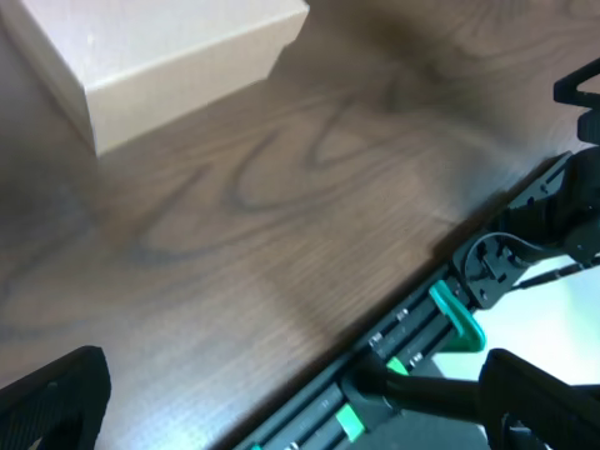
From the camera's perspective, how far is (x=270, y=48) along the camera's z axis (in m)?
0.354

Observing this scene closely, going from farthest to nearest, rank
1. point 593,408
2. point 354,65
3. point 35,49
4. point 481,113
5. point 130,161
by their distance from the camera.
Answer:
point 481,113, point 354,65, point 130,161, point 35,49, point 593,408

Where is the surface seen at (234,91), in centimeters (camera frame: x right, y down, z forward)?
(-6.6, -13.3, 40.3)

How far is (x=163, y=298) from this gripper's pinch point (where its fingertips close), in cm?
25.3

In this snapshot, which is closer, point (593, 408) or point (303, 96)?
point (593, 408)

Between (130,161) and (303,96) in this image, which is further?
(303,96)

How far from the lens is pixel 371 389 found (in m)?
0.327

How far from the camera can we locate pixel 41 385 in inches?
2.82

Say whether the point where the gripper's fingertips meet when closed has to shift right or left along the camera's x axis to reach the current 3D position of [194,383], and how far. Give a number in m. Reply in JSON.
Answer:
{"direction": "left", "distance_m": 0.080}

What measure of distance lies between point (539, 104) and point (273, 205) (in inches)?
18.09

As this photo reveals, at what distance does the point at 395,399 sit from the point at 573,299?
34.2cm

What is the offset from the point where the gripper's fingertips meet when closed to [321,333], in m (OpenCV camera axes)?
(0.023, 0.064, 0.271)

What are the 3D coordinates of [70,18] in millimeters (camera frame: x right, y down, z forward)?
(-145, -131, 251)

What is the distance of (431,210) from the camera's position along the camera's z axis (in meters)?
0.458

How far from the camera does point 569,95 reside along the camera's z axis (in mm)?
301

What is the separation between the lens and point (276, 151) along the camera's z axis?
40.2 cm

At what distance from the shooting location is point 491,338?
0.438 m

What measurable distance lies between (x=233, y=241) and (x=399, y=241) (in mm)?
177

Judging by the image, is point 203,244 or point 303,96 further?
point 303,96

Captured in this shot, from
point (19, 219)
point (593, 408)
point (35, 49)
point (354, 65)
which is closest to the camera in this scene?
point (593, 408)

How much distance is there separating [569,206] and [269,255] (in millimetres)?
264

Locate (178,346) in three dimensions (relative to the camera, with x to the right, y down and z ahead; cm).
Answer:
(-9.6, 9.6, 31.7)

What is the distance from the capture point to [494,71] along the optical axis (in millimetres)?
575

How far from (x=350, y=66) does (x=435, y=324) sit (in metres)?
0.300

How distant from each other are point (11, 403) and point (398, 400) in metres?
0.274

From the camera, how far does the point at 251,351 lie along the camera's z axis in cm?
33.8

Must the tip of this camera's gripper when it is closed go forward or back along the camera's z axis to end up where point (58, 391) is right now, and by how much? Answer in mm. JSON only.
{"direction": "back", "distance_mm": 19}
